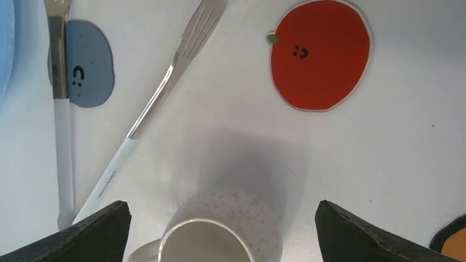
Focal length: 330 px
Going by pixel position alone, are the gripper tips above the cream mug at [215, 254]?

Yes.

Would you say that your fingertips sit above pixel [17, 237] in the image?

Yes.

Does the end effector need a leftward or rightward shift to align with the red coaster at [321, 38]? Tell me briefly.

Looks like right.

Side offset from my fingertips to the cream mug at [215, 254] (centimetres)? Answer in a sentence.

It comes to 0.9 centimetres to the left.

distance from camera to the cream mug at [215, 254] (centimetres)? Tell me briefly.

About 31.1 centimetres from the camera.

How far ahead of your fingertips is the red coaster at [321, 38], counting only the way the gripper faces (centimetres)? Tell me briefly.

16.7 centimetres forward.

